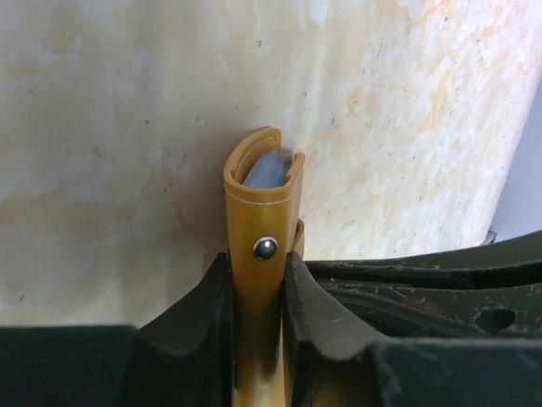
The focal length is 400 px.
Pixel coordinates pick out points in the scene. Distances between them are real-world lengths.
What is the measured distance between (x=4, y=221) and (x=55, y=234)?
13 millimetres

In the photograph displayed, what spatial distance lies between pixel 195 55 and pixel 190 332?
0.084m

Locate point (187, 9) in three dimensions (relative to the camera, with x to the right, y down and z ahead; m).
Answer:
(-0.024, -0.056, 0.114)

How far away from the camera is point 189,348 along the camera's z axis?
6.5 centimetres

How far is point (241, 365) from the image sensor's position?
12.4 centimetres

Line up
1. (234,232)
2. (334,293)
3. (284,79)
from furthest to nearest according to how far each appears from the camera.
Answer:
(284,79), (334,293), (234,232)

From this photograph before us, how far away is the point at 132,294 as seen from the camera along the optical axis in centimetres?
13.2

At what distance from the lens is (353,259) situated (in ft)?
0.875

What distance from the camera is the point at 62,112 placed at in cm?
9.7

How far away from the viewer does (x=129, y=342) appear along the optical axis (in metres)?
0.038

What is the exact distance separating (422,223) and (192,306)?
310mm

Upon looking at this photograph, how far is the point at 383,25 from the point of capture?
20.1 centimetres

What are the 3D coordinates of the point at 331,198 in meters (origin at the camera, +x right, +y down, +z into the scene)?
(0.032, -0.002, 0.216)

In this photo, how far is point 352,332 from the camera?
0.077m

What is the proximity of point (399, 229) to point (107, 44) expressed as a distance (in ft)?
0.879

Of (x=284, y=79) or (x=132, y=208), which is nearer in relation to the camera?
(x=132, y=208)

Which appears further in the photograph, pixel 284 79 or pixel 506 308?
pixel 284 79

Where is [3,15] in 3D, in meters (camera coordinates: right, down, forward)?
(-0.056, -0.039, 0.082)

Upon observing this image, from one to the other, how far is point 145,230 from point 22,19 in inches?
2.62

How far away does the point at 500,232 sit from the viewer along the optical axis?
68.5 centimetres

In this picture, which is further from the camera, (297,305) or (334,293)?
(334,293)

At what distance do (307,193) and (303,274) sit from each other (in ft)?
0.274

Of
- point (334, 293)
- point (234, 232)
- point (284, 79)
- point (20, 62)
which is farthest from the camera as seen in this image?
point (284, 79)
